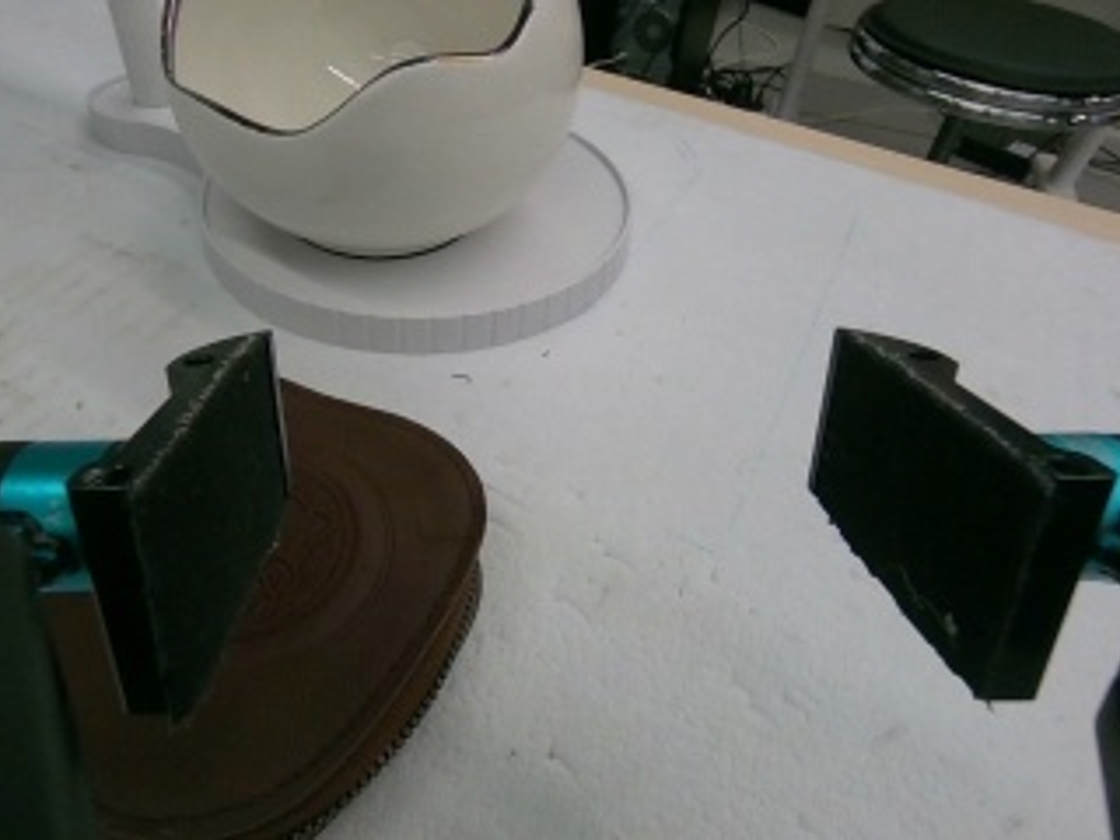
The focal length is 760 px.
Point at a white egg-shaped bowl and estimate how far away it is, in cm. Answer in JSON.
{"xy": [372, 113], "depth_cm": 19.8}
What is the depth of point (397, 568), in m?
0.160
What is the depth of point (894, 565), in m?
0.094
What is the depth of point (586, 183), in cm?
31.0
